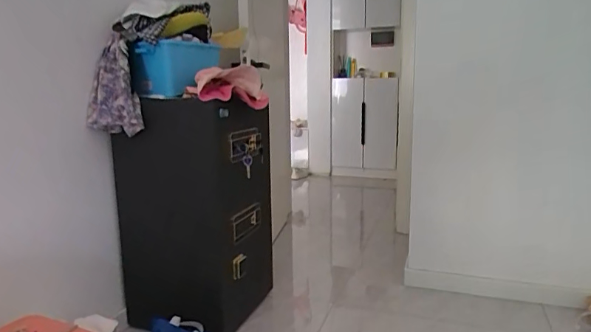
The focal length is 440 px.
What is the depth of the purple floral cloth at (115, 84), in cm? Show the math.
Edges: (121, 34), (105, 132)
Actual span ≈ 31.5 cm
Span in pixels = √((121 - 105)² + (132 - 34)²) = 99 px
Distance from the camera = focal length · actual span / span in pixels = 440 · 31.5 / 99 = 140.0 cm
